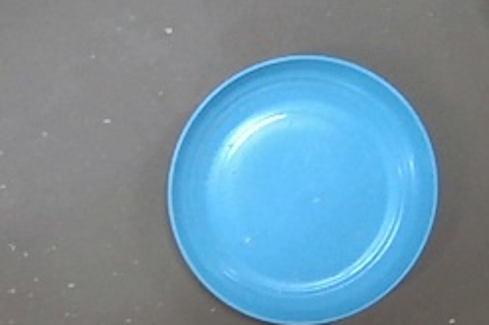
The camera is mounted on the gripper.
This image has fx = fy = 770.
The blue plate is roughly 196 millimetres across.
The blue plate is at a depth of 577 millimetres.
